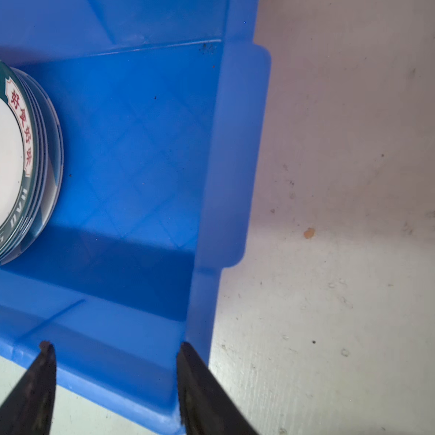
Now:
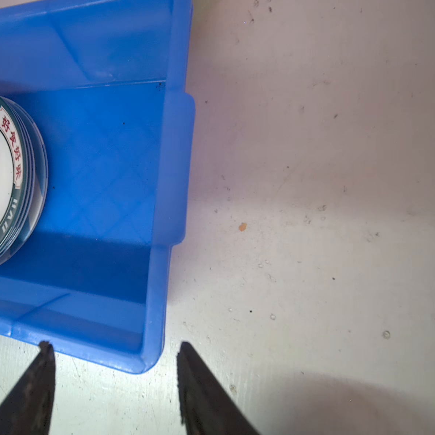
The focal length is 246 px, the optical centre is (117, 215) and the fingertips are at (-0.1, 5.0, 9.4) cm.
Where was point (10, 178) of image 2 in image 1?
[20, 163]
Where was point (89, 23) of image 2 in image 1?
out of view
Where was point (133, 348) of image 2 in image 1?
[163, 398]
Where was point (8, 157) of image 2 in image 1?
[18, 139]
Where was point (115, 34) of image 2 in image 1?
out of view
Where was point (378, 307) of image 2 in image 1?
out of view
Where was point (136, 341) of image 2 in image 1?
[166, 385]
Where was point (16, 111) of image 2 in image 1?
[27, 83]
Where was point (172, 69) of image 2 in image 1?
[233, 17]
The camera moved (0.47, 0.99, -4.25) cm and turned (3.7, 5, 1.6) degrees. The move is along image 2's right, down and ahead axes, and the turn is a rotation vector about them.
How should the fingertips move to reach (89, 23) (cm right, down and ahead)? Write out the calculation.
In image 1: out of view, so can't triangulate
Depth ~ 19.4 cm
Right of the camera ~ -2.1 cm
Down from the camera ~ -14.2 cm
Offset = (right, down, depth) - fingertips = (-2.1, -14.2, 19.4) - (-0.1, 5.0, 9.4) = (-2.0, -19.2, 10.0) cm
Is that point where the fingertips would close? no
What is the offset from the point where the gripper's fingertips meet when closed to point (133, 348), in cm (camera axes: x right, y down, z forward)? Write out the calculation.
In image 1: (163, 398)
Lens distortion: small
Corrected for the turn = (163, 398) rotated by (-3.7, -5, -1.6) degrees = (148, 420)
Shift in y = 420 - 348 = 72 px
Pixels from centre = 420 - 215 = 205 px
Depth = (focal length * move down - pixels from centre * move ahead) / shift = (246 * 0.99 - 205 * (-4.25)) / 72 = (243.54 - (-871.25)) / 72 = 1114.79 / 72 = 15.5 cm
Right of the camera ~ 1.0 cm
Down from the camera ~ 7.8 cm
Offset = (right, down, depth) - fingertips = (1.0, 7.8, 15.5) - (-0.1, 5.0, 9.4) = (1.1, 2.8, 6.1) cm
Is that point where the fingertips would close? no
